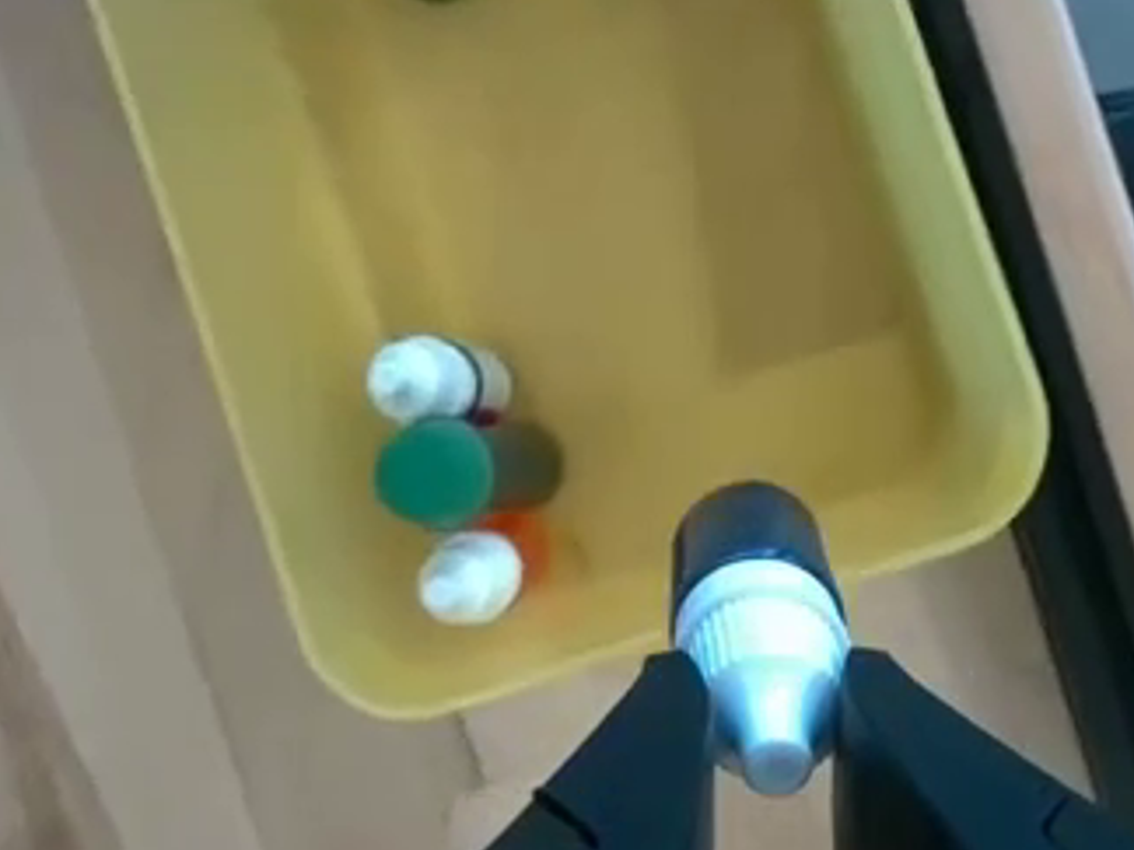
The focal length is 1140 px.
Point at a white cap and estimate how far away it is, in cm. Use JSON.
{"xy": [474, 575], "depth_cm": 20.6}
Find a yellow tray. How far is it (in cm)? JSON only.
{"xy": [600, 166], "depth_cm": 24.6}
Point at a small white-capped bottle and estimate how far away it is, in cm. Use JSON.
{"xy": [435, 376], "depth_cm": 20.9}
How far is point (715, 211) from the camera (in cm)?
24.3
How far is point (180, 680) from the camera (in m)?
0.264
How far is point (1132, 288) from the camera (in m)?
0.228
